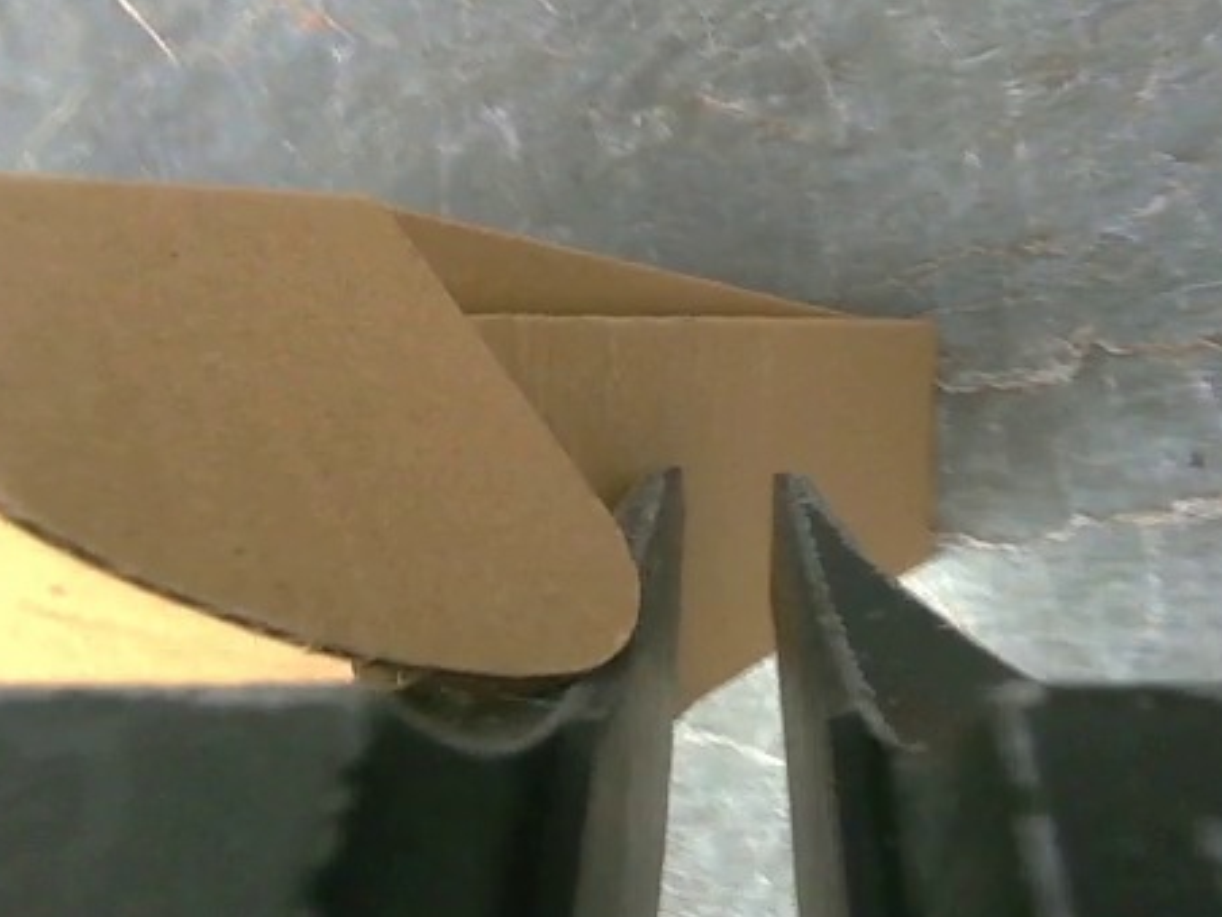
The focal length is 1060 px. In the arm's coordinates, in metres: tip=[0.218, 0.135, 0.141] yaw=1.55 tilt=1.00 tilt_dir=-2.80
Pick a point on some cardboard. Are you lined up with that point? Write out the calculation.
Cardboard: pixel (314, 431)
Where the gripper would land, going straight down: (725, 493)
Error right in the picture ≈ -0.001 m
Error up in the picture ≈ 0.011 m
Picture right, in the arm's axes = (cos(yaw), sin(yaw)) = (cos(1.55), sin(1.55)) = (0.021, 1.000)
Picture up, in the arm's axes = (-sin(yaw), cos(yaw)) = (-1.000, 0.021)
Move = error right · picture right + error up · picture up = -0.001 · (0.021, 1.000) + 0.011 · (-1.000, 0.021) = (-0.011, -0.001) m
Goal = tip + move = (0.218, 0.135) + (-0.011, -0.001) = (0.207, 0.134) m
Distance to move = √((-0.011)² + (-0.001)²) = 0.011 m
Lined up (within 0.02 m)? 0.011 < 0.02, so yes
